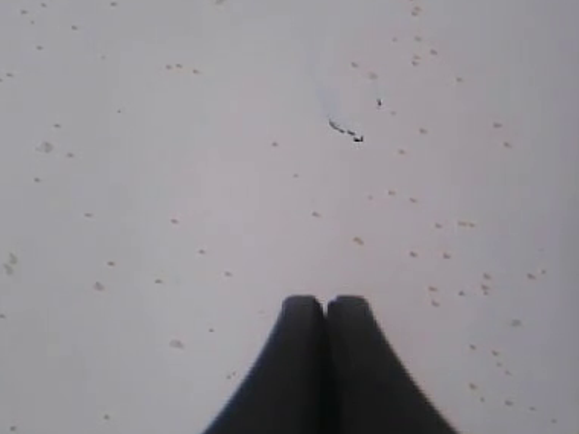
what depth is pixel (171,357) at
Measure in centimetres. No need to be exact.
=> 30
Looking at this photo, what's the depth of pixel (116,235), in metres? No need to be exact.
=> 0.31
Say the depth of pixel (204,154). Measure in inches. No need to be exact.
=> 12
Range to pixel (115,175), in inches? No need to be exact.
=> 12
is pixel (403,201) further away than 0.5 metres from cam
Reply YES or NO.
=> NO
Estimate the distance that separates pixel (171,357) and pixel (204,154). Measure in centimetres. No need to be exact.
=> 8
